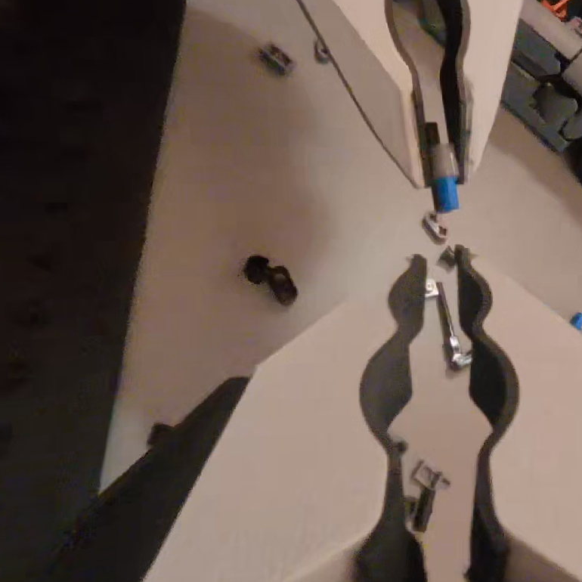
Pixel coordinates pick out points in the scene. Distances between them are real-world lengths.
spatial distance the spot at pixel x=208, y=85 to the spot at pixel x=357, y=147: 7.0 cm
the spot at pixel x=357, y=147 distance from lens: 29.1 cm
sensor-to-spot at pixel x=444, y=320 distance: 26.1 cm
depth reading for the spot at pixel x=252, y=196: 27.5 cm
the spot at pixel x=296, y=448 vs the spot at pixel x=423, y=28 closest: the spot at pixel x=296, y=448
